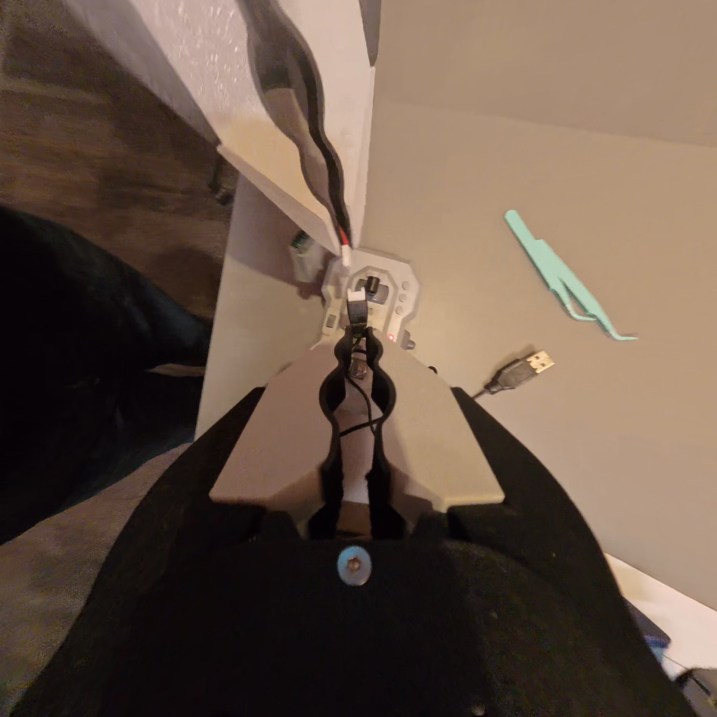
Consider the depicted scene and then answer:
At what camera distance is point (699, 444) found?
217 mm

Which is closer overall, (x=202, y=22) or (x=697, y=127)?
(x=202, y=22)

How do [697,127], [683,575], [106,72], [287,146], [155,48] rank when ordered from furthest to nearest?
[106,72]
[697,127]
[683,575]
[287,146]
[155,48]

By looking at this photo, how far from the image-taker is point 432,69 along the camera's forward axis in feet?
0.93

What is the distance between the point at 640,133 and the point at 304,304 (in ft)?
1.50

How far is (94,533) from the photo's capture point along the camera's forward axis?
1188 millimetres

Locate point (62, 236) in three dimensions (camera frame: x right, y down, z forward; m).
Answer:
(-0.345, -0.142, 0.350)

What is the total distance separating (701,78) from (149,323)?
0.72 meters

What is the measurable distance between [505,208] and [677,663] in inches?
13.72

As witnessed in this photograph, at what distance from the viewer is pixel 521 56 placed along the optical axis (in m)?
0.29

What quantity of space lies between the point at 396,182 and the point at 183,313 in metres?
0.57

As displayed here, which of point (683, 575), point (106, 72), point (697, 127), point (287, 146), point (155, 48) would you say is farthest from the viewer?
point (106, 72)

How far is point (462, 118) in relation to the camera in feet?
0.74

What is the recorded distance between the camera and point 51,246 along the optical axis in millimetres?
325

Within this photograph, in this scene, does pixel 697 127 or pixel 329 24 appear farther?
pixel 697 127

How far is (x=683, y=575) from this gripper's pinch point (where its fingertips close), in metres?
0.30

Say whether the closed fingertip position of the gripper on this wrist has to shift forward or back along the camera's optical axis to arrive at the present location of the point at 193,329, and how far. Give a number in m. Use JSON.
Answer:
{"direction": "forward", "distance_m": 0.521}

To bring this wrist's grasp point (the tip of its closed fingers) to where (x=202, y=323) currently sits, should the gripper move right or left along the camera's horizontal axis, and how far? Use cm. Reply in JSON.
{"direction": "left", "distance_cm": 39.4}

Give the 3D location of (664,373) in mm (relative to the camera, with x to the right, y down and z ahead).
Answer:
(222, 11, 218)

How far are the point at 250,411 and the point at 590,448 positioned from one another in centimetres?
24.6

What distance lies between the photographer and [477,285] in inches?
8.76

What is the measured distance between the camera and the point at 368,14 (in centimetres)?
9.4

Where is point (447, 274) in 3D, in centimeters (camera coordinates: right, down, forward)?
(6.6, -6.2, 22.3)

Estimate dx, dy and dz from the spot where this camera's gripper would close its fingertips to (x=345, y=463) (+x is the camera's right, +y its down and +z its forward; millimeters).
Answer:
(-10, 93, 70)

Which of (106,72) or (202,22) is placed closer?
(202,22)

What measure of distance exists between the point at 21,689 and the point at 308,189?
2.17 m

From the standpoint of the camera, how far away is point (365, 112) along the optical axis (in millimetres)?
109
